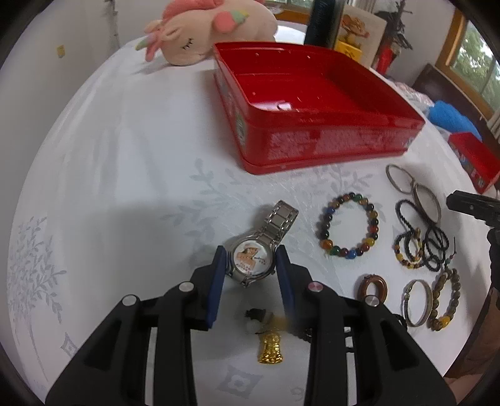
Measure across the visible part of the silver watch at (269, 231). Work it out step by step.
Physical size ~ 6.1 cm
Edge pixels: (238, 281), (288, 204)
Apparent size = sqrt((288 - 238)**2 + (281 - 204)**2) = 92 px
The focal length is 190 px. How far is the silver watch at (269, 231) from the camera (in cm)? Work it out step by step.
Distance from the camera = focal length * physical size / apparent size = 190 * 6.1 / 92 = 12.6 cm
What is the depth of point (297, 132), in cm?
13.7
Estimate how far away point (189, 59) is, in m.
0.292
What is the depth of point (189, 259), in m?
0.133
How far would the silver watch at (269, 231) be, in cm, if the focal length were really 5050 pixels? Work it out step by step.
Distance from the camera = focal length * physical size / apparent size = 5050 * 6.1 / 92 = 334.8 cm
